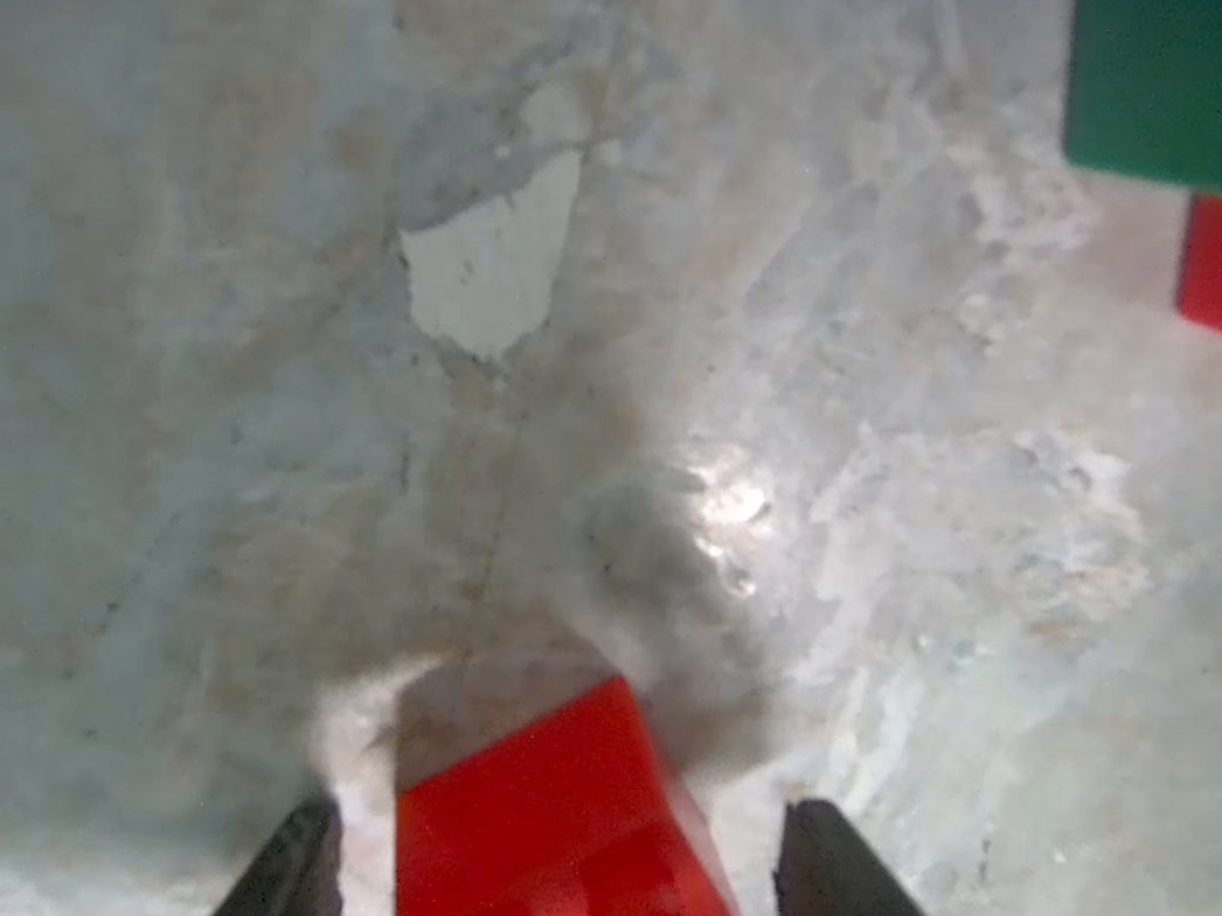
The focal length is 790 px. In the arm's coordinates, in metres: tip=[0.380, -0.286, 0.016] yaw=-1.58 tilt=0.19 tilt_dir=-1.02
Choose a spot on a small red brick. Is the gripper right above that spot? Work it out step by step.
Small red brick: at (567, 893)
Spot straight below the gripper: (558, 828)
Error right in the picture: about -0.001 m
Error up in the picture: about 0.006 m (measured in the arm's xy plane; from this camera angle, the point appears below the landing spot)
Picture right, in the arm's axes = (cos(yaw), sin(yaw)) = (cos(-1.58), sin(-1.58)) = (-0.009, -1.000)
Picture up, in the arm's axes = (-sin(yaw), cos(yaw)) = (1.000, -0.009)
Move = error right * picture right + error up * picture up = -0.001 * (-0.009, -1.000) + 0.006 * (1.000, -0.009) = (0.006, 0.001) m
Target = tip + move = (0.380, -0.286) + (0.006, 0.001) = (0.386, -0.285) m
Length of the move = sqrt(0.006^2 + 0.001^2) = 0.006 m
Lined up (within 0.02 m)? 0.006 < 0.02, so yes
